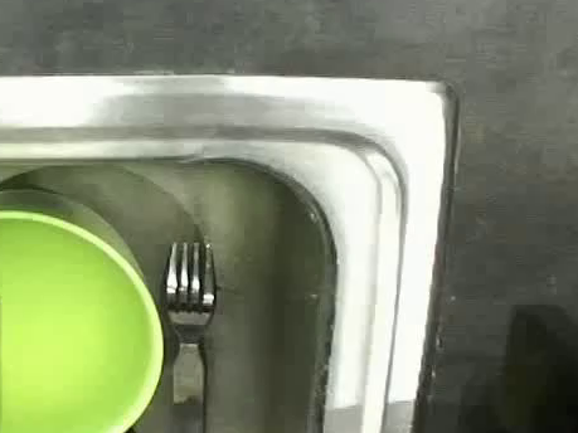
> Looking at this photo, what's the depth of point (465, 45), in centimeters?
approx. 31.8 centimeters
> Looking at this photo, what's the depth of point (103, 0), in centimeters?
approx. 29.6 centimeters
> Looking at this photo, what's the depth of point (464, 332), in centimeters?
approx. 35.4 centimeters
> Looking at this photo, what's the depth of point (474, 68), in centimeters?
approx. 32.1 centimeters
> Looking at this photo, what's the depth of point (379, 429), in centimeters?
approx. 34.2 centimeters
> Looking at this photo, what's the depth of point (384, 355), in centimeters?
approx. 33.1 centimeters
